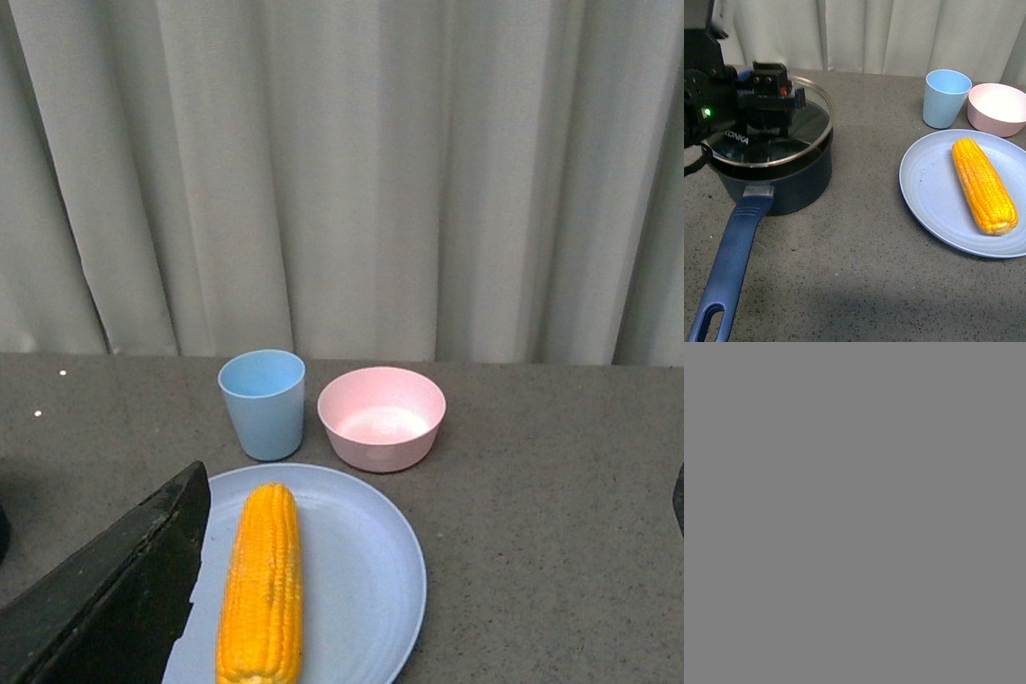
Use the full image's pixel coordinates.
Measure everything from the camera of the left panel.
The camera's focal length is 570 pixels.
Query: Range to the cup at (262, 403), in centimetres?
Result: Roughly 48.9 cm
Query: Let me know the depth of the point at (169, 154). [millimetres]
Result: Roughly 591 mm
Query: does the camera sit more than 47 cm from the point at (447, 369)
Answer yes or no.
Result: Yes
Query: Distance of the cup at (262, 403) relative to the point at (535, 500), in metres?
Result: Roughly 0.245 m
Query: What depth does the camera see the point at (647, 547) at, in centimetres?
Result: Roughly 41.8 cm
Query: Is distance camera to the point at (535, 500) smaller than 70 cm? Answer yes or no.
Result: Yes
